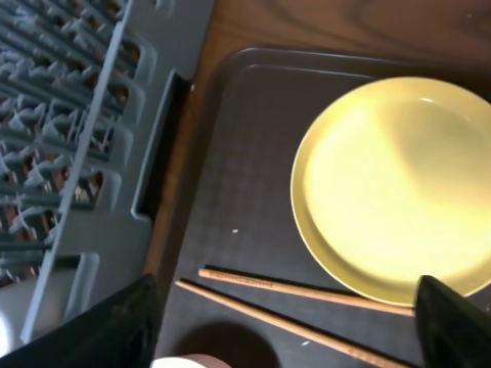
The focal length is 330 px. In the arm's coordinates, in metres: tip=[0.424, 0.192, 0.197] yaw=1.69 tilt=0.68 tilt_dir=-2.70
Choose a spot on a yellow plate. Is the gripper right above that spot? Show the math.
Yellow plate: pixel (416, 194)
Going straight down, the gripper lands at: (342, 271)
Error right in the image ≈ 0.064 m
Error up in the image ≈ 0.063 m
Image right, in the arm's axes = (cos(yaw), sin(yaw)) = (cos(1.69), sin(1.69)) = (-0.119, 0.993)
Image up, in the arm's axes = (-sin(yaw), cos(yaw)) = (-0.993, -0.119)
Move = error right × image right + error up × image up = 0.064 × (-0.119, 0.993) + 0.063 × (-0.993, -0.119) = (-0.070, 0.056) m
New position = tip + move = (0.424, 0.192) + (-0.070, 0.056) = (0.354, 0.248) m
Length of the move = √((-0.070)² + 0.056²) = 0.090 m
Lined up (within 0.02 m)? 0.090 ≥ 0.02, so no
